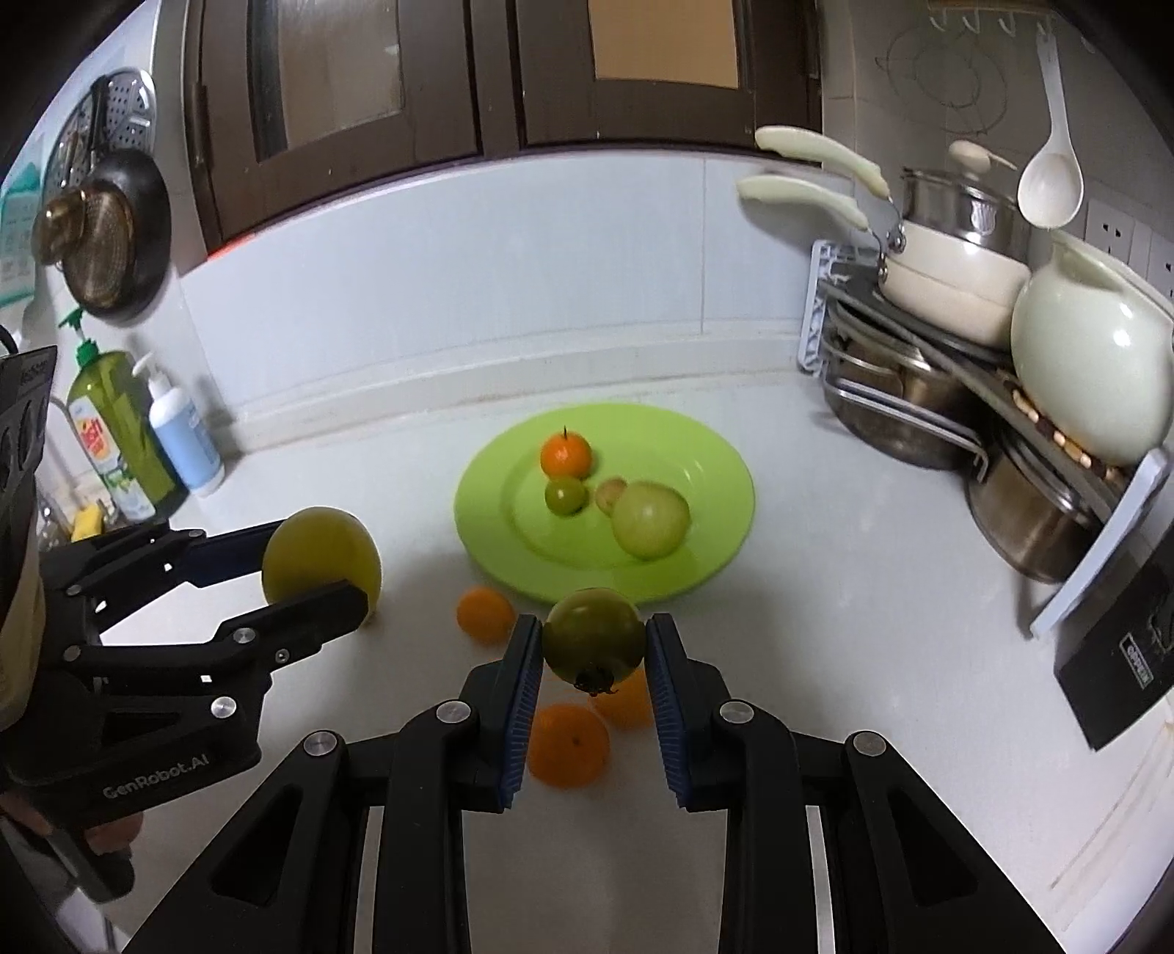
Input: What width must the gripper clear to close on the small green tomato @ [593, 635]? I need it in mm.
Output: about 27 millimetres
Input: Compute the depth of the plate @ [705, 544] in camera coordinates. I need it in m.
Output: about 0.285 metres
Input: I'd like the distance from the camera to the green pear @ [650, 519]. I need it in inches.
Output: about 10.6 inches
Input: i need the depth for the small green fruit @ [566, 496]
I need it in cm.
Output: about 31.5 centimetres
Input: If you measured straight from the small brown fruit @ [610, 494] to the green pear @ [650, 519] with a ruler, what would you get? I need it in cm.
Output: about 4.9 centimetres
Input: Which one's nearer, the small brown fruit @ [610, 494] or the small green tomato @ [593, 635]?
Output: the small green tomato
